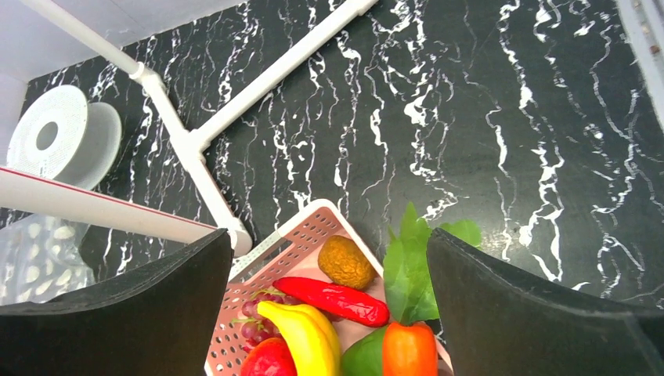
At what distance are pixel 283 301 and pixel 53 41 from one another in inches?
28.92

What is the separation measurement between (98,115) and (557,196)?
74.4cm

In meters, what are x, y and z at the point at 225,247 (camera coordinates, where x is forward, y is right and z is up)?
(0.139, -0.044, -0.023)

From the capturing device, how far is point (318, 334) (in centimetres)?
31.2

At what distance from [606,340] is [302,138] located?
450 mm

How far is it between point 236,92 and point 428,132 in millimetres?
319

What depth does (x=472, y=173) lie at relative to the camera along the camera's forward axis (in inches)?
15.30

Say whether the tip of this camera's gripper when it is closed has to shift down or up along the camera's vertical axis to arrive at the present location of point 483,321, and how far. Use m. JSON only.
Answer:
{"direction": "down", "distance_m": 0.017}

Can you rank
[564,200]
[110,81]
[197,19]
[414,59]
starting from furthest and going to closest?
[110,81], [197,19], [414,59], [564,200]

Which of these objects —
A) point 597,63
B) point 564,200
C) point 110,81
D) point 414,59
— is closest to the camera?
point 564,200

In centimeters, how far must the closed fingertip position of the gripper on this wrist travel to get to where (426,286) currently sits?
14.0

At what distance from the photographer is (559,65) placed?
38.8cm

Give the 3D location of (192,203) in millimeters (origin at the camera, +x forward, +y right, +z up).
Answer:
(520, -216, -18)

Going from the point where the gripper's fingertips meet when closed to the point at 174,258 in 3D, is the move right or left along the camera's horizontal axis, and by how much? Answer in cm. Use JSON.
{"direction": "left", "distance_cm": 4.7}

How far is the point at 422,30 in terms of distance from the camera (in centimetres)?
46.4

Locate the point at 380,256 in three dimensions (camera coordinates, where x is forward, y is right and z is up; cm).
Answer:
(39.6, 5.5, -7.6)

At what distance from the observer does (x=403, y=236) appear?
26.2 cm

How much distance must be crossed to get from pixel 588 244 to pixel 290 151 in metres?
0.365

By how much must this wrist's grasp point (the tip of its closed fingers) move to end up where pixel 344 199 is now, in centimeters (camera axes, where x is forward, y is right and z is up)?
(28.6, 1.7, 0.9)

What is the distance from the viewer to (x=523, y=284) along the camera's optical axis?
8.5 cm

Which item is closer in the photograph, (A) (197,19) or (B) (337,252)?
(B) (337,252)

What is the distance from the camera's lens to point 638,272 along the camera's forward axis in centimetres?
31.2

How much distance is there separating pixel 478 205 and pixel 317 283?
19.7 cm

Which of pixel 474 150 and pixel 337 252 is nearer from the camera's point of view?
pixel 337 252

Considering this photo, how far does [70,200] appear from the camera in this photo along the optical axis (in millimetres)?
246

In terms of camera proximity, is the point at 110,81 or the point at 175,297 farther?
the point at 110,81

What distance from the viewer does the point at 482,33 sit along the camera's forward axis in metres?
0.432
